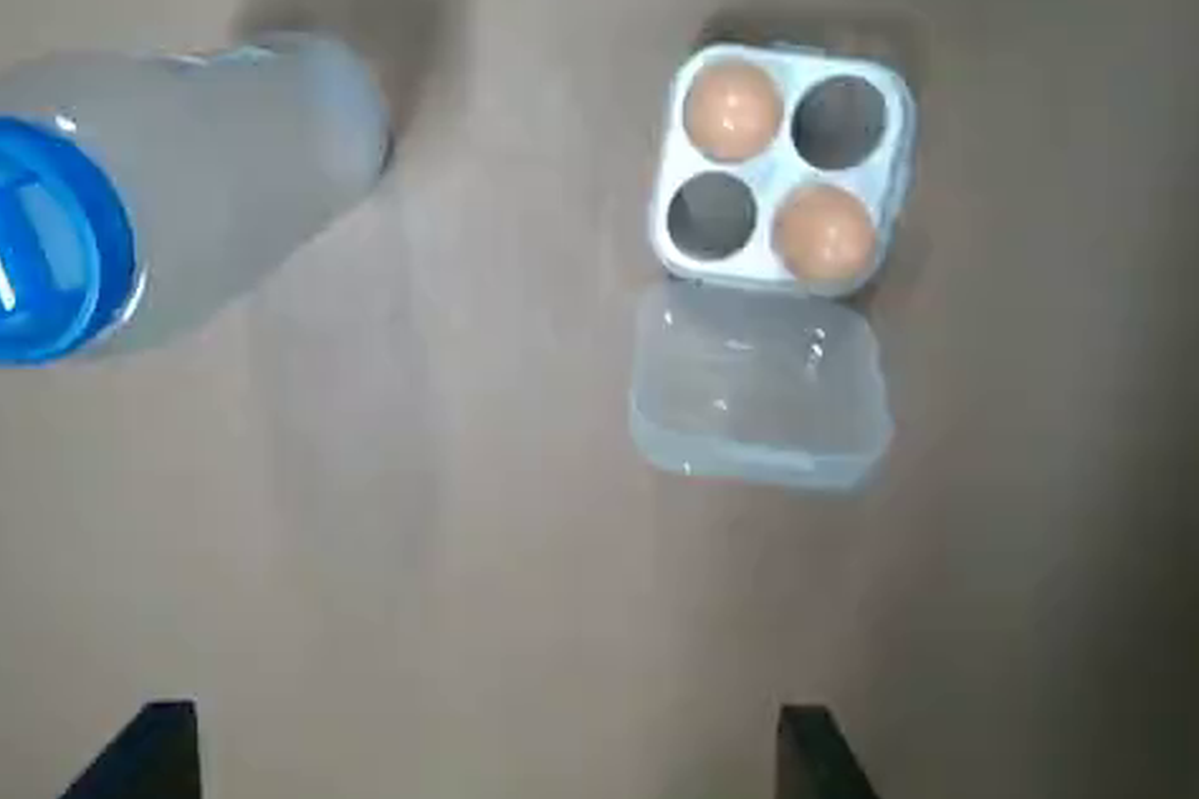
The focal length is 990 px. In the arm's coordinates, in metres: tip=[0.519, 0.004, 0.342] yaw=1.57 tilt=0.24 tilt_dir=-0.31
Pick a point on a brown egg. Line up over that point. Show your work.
Brown egg: pixel (734, 104)
Spot straight below the gripper: (593, 256)
Offset right in the picture: about 0.061 m
Offset up in the picture: about 0.074 m
Picture right, in the arm's axes = (cos(yaw), sin(yaw)) = (cos(1.57), sin(1.57)) = (0.001, 1.000)
Picture up, in the arm's axes = (-sin(yaw), cos(yaw)) = (-1.000, 0.001)
Move = offset right * picture right + offset up * picture up = 0.061 * (0.001, 1.000) + 0.074 * (-1.000, 0.001) = (-0.074, 0.061) m
Target = tip + move = (0.519, 0.004) + (-0.074, 0.061) = (0.445, 0.065) m
Length of the move = sqrt((-0.074)^2 + 0.061^2) = 0.096 m
Lined up before the move (within 0.02 m)? 0.096 >= 0.02, so no
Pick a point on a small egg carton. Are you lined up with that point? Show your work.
Small egg carton: pixel (848, 125)
Spot straight below the gripper: (593, 256)
Offset right in the picture: about 0.112 m
Offset up in the picture: about 0.064 m
Picture right, in the arm's axes = (cos(yaw), sin(yaw)) = (cos(1.57), sin(1.57)) = (0.001, 1.000)
Picture up, in the arm's axes = (-sin(yaw), cos(yaw)) = (-1.000, 0.001)
Move = offset right * picture right + offset up * picture up = 0.112 * (0.001, 1.000) + 0.064 * (-1.000, 0.001) = (-0.064, 0.112) m
Target = tip + move = (0.519, 0.004) + (-0.064, 0.112) = (0.455, 0.116) m
Length of the move = sqrt((-0.064)^2 + 0.112^2) = 0.129 m
Lined up (within 0.02 m)? 0.129 >= 0.02, so no
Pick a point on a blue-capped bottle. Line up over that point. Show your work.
Blue-capped bottle: pixel (99, 198)
Spot straight below the gripper: (593, 256)
Offset right in the picture: about -0.112 m
Offset up in the picture: about 0.066 m
Picture right, in the arm's axes = (cos(yaw), sin(yaw)) = (cos(1.57), sin(1.57)) = (0.001, 1.000)
Picture up, in the arm's axes = (-sin(yaw), cos(yaw)) = (-1.000, 0.001)
Move = offset right * picture right + offset up * picture up = -0.112 * (0.001, 1.000) + 0.066 * (-1.000, 0.001) = (-0.066, -0.112) m
Target = tip + move = (0.519, 0.004) + (-0.066, -0.112) = (0.453, -0.108) m
Length of the move = sqrt((-0.066)^2 + (-0.112)^2) = 0.130 m
Lined up before the move (within 0.02 m)? 0.130 >= 0.02, so no
